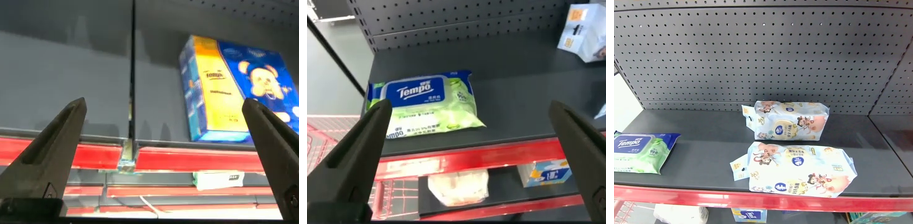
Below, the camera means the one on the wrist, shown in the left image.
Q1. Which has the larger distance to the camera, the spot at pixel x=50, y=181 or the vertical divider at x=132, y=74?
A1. The vertical divider at x=132, y=74

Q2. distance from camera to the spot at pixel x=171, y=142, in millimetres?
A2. 273 millimetres

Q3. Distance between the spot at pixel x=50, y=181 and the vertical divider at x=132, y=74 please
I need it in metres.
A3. 0.244 metres

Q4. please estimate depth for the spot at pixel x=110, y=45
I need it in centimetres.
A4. 30.8 centimetres

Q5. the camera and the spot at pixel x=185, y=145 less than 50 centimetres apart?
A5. Yes

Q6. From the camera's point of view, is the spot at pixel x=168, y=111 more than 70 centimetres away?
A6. No

